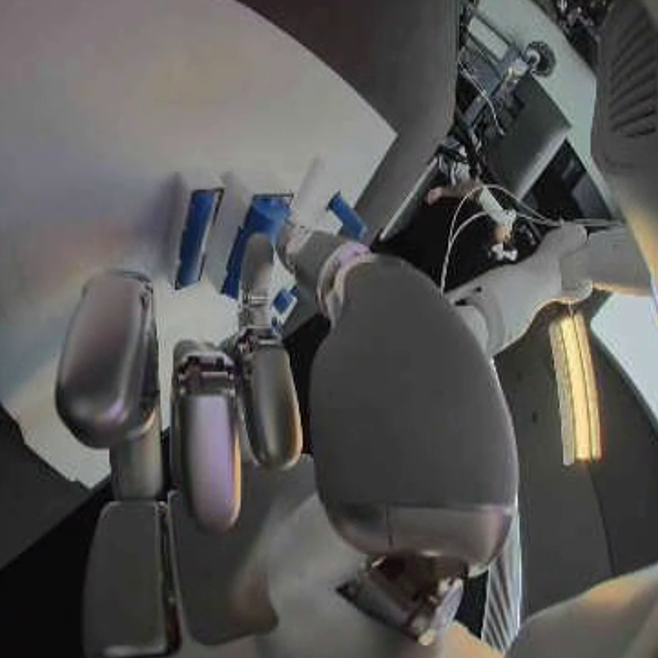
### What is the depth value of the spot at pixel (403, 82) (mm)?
194

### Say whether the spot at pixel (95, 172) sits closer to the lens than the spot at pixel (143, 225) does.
Yes

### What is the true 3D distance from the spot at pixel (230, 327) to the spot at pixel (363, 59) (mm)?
235

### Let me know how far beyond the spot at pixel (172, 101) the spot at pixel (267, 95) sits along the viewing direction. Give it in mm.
34

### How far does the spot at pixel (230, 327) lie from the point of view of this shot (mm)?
252

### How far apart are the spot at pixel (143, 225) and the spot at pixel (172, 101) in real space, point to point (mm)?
48

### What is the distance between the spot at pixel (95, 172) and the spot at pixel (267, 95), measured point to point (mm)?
84

